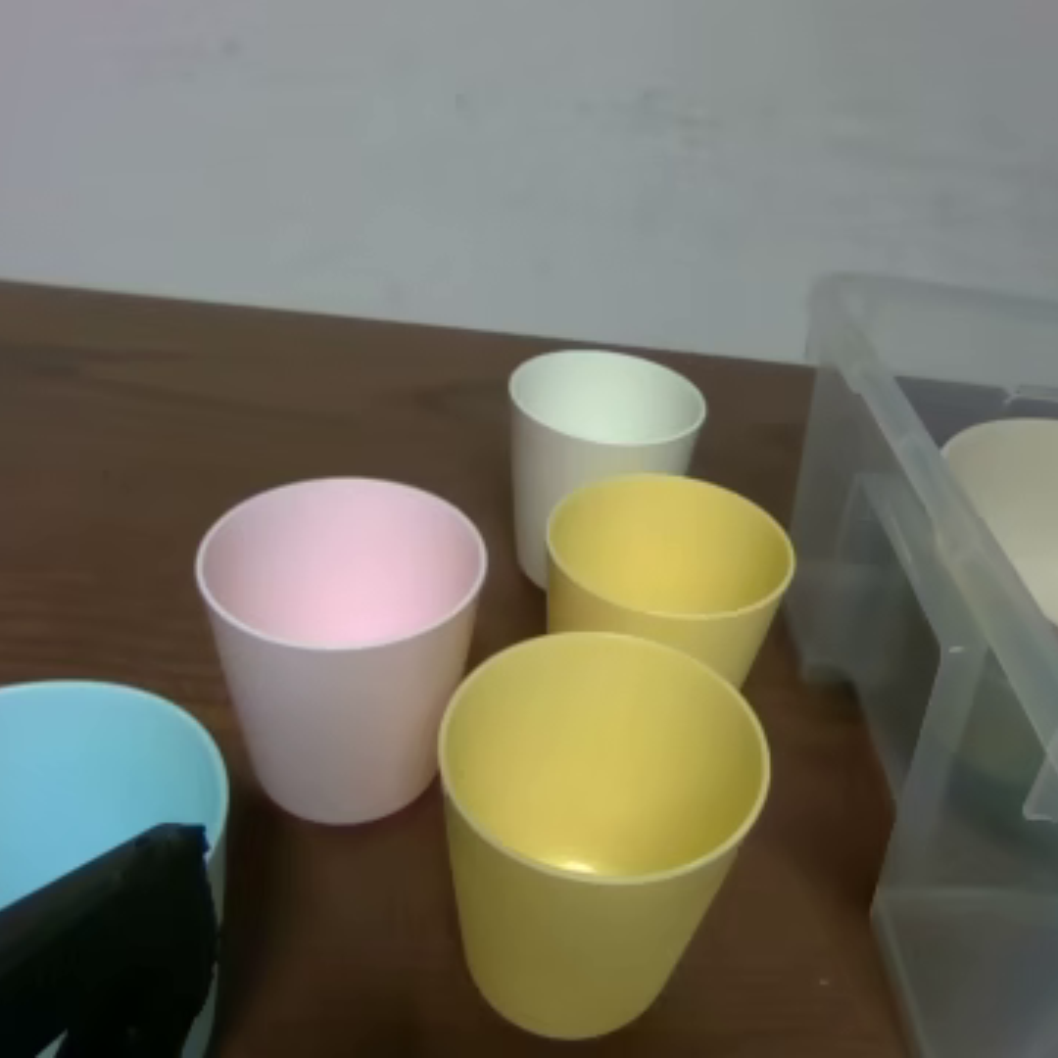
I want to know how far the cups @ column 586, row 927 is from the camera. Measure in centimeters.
About 20.3 cm.
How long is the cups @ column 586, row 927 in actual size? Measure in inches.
About 3.9 in.
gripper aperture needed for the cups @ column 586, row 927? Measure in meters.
About 0.070 m.
